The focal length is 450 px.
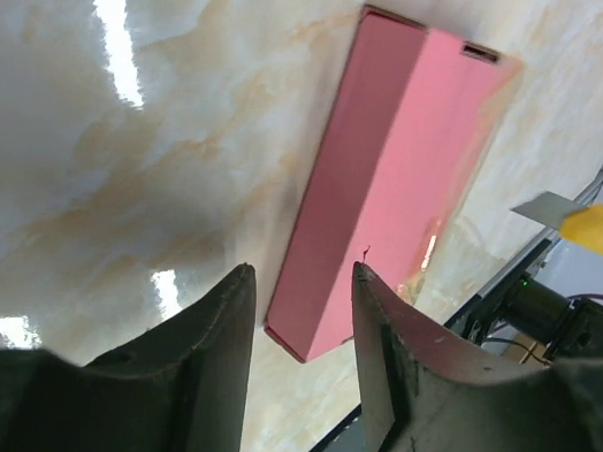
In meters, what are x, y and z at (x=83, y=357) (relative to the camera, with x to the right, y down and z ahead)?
(-0.063, 0.038, 0.129)

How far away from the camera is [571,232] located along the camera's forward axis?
191 millimetres

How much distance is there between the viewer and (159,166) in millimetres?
114

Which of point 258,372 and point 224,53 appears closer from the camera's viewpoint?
point 224,53

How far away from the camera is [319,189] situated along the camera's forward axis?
0.527 ft

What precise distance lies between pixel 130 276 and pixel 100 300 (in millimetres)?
10

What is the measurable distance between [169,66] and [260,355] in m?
0.14

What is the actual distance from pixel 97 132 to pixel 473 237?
1.030 feet

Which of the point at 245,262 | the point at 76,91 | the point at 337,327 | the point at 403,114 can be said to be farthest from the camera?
the point at 337,327

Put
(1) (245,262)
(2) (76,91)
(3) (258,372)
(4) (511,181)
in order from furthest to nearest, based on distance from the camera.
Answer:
(4) (511,181), (3) (258,372), (1) (245,262), (2) (76,91)

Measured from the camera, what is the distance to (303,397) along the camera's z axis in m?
0.27

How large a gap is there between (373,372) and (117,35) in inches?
3.68

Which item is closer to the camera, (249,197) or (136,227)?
(136,227)

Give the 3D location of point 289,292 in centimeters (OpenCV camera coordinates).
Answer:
(-0.5, 2.6, 17.9)

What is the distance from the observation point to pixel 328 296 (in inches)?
6.49

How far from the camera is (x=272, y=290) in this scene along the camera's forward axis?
183mm

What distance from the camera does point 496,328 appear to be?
557mm

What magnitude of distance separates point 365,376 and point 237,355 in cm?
3.5

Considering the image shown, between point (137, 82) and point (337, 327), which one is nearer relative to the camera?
point (137, 82)

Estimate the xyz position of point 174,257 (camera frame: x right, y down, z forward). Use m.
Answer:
(-0.038, 0.009, 0.134)

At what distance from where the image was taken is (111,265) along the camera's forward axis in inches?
4.70

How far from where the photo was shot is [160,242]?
12.8 centimetres
